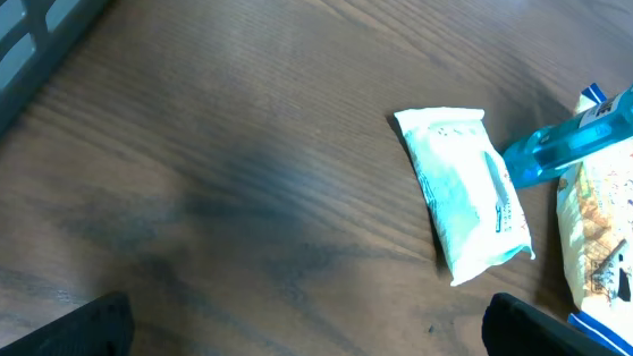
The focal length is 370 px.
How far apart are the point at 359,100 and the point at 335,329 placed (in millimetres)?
158

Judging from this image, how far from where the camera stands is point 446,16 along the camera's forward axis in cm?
35.6

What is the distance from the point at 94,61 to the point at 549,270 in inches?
13.69

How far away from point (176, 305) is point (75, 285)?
46 millimetres

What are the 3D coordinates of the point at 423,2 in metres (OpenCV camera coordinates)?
(0.100, -0.164, 0.349)

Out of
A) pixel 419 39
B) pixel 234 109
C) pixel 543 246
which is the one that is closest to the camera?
pixel 234 109

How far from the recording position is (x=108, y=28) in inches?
8.28

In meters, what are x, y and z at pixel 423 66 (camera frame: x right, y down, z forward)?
(0.090, -0.095, 0.316)

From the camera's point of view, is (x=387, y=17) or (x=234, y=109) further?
(x=387, y=17)

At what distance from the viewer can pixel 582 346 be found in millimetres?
68

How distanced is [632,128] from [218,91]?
25.0 cm

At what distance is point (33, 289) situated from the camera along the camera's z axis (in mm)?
155

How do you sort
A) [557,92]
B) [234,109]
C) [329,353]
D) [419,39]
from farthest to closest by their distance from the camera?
[557,92]
[419,39]
[234,109]
[329,353]

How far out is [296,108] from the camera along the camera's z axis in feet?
0.810

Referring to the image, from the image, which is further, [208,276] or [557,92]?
[557,92]

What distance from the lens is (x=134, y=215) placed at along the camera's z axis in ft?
0.598

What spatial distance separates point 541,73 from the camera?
0.387 m

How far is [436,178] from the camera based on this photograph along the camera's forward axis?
9.85 inches

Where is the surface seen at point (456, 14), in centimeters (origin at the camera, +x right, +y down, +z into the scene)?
(13.6, -16.0, 36.4)

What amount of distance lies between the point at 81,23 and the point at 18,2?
0.061 meters

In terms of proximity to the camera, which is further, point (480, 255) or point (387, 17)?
point (387, 17)

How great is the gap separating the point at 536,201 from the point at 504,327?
0.872 ft

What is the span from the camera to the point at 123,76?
0.669 ft
